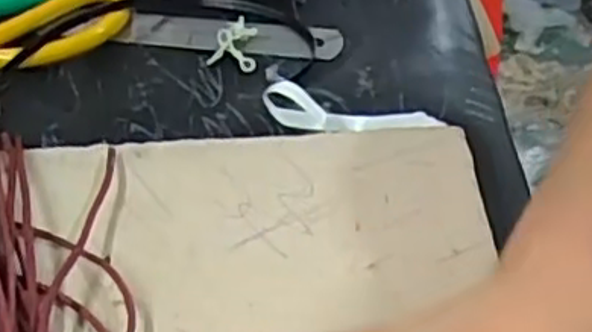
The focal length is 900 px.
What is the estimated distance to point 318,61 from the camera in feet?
1.547

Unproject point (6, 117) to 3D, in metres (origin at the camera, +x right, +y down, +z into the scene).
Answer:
(-0.141, -0.024, 0.440)

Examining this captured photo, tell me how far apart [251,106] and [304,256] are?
124 mm

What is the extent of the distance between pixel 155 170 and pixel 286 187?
0.056 meters

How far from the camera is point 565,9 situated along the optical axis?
6.244 feet

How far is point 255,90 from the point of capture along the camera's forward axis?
0.457 m

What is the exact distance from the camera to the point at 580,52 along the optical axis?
1.788 m

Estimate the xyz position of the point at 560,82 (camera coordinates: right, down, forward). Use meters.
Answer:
(0.505, -0.159, 1.713)

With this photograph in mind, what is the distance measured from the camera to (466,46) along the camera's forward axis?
48.1 centimetres

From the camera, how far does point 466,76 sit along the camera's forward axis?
1.514ft

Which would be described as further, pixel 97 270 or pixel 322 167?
pixel 322 167

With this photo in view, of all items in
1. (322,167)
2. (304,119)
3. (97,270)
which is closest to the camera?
(97,270)

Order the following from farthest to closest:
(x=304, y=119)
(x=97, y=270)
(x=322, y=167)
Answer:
(x=304, y=119) > (x=322, y=167) > (x=97, y=270)

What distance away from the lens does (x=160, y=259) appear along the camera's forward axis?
1.128 ft

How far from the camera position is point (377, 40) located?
484 millimetres

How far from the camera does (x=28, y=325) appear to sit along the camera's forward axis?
0.319 m

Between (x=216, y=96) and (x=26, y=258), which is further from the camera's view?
(x=216, y=96)

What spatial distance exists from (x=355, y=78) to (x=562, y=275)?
264 mm

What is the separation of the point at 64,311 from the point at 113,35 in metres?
0.209

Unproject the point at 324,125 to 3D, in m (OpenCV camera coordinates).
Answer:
(0.013, -0.019, 0.420)

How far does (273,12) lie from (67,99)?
5.00 inches

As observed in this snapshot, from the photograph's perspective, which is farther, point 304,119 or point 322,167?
point 304,119
